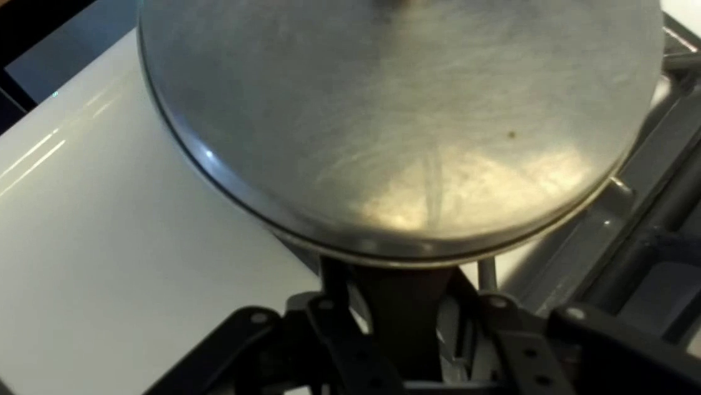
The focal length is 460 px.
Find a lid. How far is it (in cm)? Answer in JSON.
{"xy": [411, 126], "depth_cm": 11.5}
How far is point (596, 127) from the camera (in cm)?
11.8
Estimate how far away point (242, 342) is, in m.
0.11
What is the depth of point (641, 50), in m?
0.12
